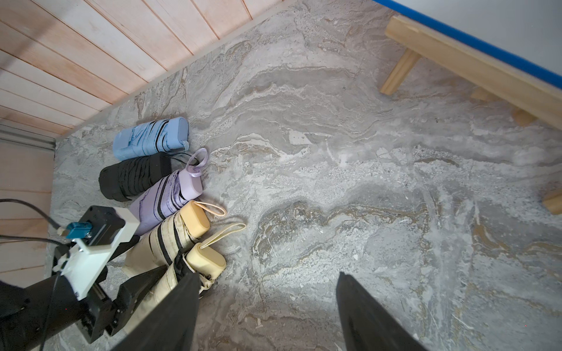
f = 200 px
Question: Seen from the wrist camera, is moving the wooden stand located at (x=456, y=60) toward the orange-tan handle located at (x=195, y=219) a move to the right or to the left?
Answer: left

Question: hey, quick one: if someone slid the orange-tan handle located at (x=195, y=219) over to the wooden stand located at (x=456, y=60), would it be getting closer to the camera or farther from it?
Answer: closer

Question: Starting at the wooden stand located at (x=456, y=60) in the picture, would you move down or up to reach the orange-tan handle located at (x=195, y=219)?
Answer: down

